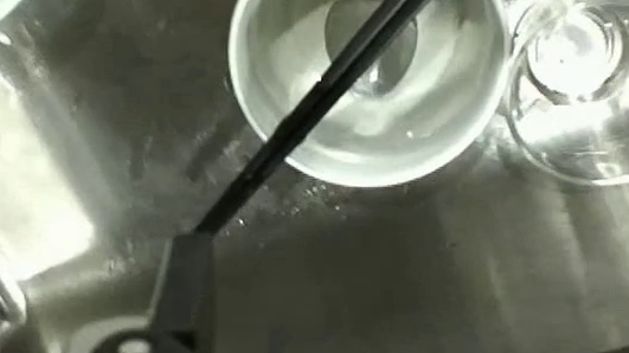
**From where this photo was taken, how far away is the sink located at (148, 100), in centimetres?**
The sink located at (148, 100) sits 44.3 centimetres from the camera.

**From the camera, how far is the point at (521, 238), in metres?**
Relative to the camera, the point at (521, 238) sits at a depth of 0.412 metres.

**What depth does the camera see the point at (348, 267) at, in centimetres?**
Measured from the camera, the point at (348, 267) is 41.3 centimetres away.

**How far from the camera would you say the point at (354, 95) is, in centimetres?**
The camera is separated from the point at (354, 95) by 41.4 centimetres.

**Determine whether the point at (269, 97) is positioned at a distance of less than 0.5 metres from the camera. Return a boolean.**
True

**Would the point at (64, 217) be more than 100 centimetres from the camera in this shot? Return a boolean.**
False

